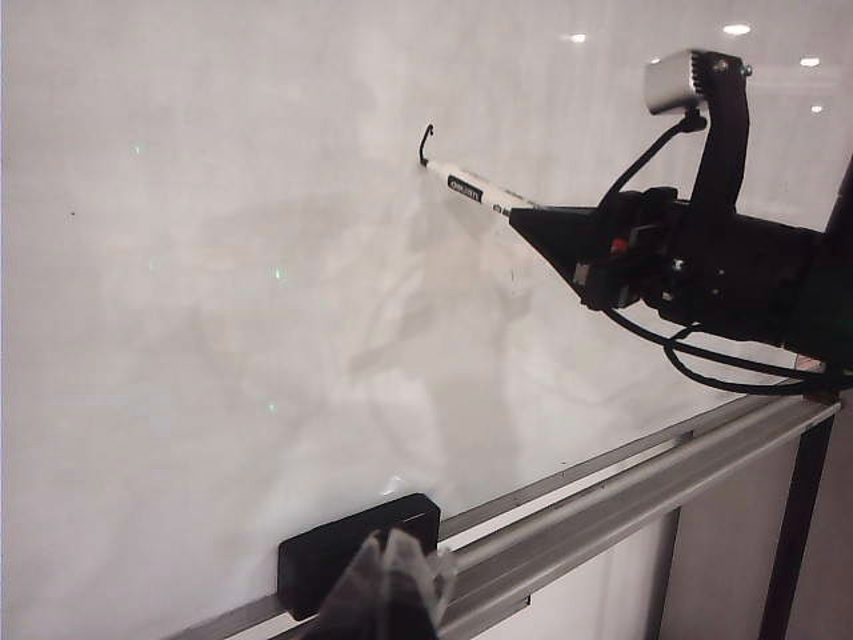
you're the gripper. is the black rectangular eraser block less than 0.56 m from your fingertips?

Yes.

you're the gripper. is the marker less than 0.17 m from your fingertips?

No.

